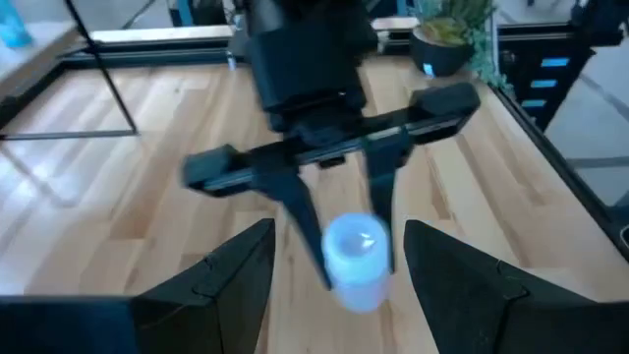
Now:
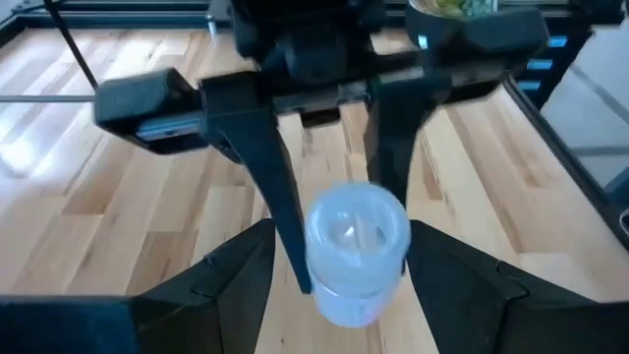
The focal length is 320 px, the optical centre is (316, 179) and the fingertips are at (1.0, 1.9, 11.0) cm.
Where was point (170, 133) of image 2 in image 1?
[226, 184]
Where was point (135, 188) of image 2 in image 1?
[170, 214]
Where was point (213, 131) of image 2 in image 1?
[259, 184]
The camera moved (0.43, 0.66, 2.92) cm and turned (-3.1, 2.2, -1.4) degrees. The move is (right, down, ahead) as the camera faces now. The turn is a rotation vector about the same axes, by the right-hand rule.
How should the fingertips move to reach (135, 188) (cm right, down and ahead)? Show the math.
In image 1: (170, 214)
Lens distortion: small
Corrected for the turn = (170, 214) rotated by (3.1, -2.2, 1.4) degrees = (155, 193)
Shift in x = 155 - 135 = 20 px
Pixels from centre = 155 - 316 = -161 px
Depth = (focal length · move right - pixels from centre · move ahead) / shift = (320 · 0.43 - (-161) · 2.92) / 20 = (137.6 - (-470.12)) / 20 = 607.72 / 20 = 30.4 cm
Right of the camera ≈ -17.4 cm
Down from the camera ≈ 0.8 cm
Offset = (right, down, depth) - fingertips = (-17.4, 0.8, 30.4) - (1.0, 1.9, 11.0) = (-18.4, -1.1, 19.4) cm
Between the fingers? no
